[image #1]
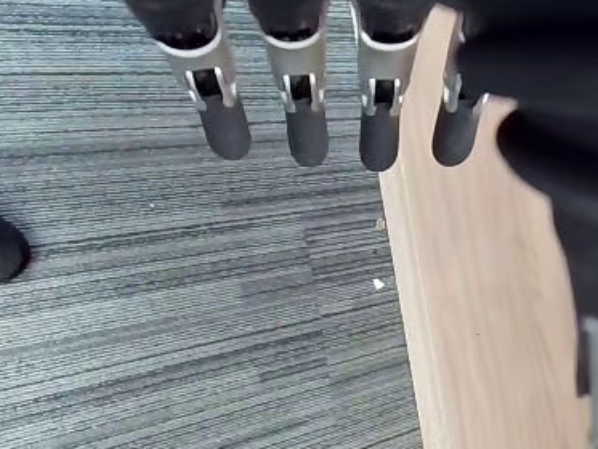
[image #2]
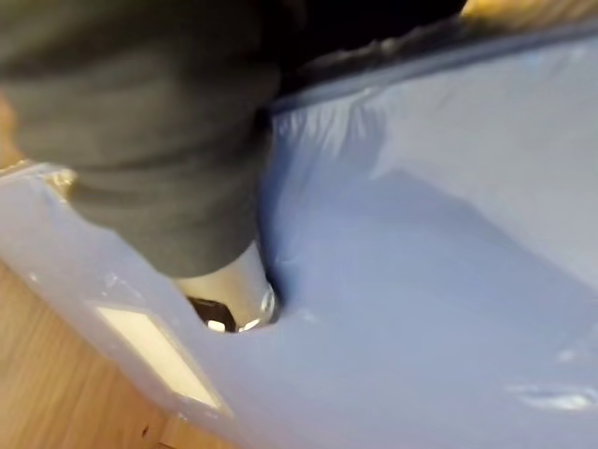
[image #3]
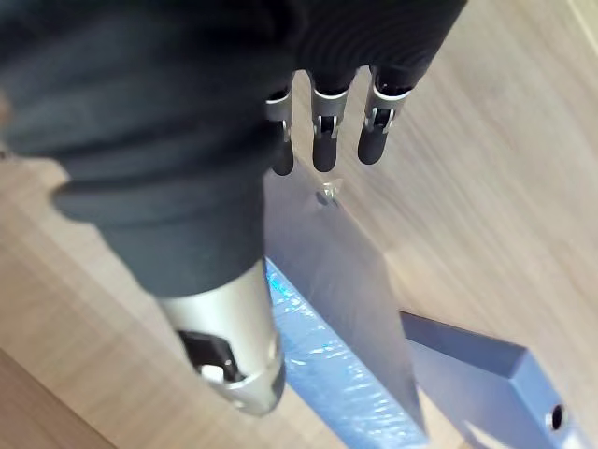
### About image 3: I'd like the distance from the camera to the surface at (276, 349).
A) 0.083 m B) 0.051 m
A) 0.083 m

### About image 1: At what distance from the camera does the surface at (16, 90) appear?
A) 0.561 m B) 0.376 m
A) 0.561 m

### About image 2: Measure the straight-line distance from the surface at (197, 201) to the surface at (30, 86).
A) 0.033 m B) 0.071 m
A) 0.033 m

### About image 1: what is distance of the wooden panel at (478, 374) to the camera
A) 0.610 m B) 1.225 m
A) 0.610 m

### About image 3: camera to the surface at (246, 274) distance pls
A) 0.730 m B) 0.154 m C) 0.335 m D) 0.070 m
D) 0.070 m

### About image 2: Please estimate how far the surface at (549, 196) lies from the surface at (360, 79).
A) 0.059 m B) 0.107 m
A) 0.059 m

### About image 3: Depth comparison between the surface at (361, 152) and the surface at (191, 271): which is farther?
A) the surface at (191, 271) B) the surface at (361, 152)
B) the surface at (361, 152)

